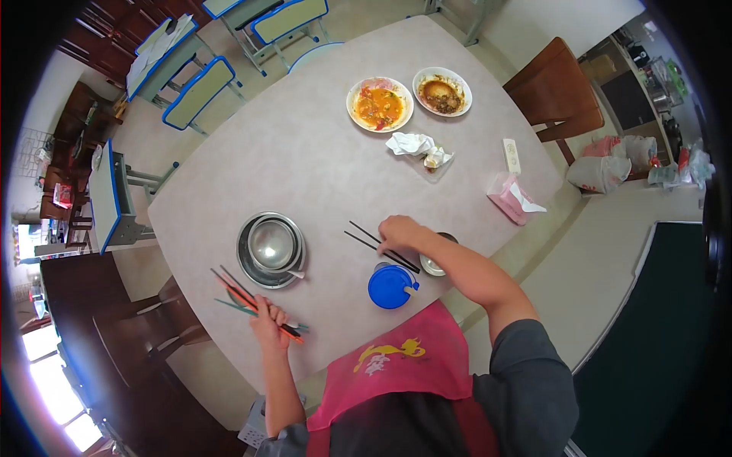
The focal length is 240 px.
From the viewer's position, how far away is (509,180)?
1.843 ft

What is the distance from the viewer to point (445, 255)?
1.456ft

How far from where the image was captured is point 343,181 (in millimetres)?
636

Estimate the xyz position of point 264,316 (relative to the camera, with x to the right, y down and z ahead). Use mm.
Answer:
(-206, 169, 420)

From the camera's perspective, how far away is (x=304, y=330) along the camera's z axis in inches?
20.67

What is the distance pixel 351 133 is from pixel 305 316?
1.795ft

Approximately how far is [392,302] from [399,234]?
0.146 meters

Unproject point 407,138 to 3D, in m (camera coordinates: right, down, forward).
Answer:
(0.111, -0.255, 0.587)

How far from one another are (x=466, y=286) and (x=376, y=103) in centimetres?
55.5

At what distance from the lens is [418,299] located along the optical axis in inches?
25.27

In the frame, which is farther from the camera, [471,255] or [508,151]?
[508,151]

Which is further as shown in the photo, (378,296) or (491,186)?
(491,186)

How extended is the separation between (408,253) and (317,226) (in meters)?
0.259

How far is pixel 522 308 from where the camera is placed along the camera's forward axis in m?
0.301

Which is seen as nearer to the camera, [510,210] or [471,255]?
[471,255]

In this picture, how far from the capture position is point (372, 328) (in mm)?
644

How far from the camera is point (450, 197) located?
63.1 centimetres

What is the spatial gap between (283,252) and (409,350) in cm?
38.9

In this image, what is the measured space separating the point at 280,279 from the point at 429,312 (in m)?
0.426

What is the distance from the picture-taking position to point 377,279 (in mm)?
454

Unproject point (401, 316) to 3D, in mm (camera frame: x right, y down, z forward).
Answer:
(102, 245, 649)
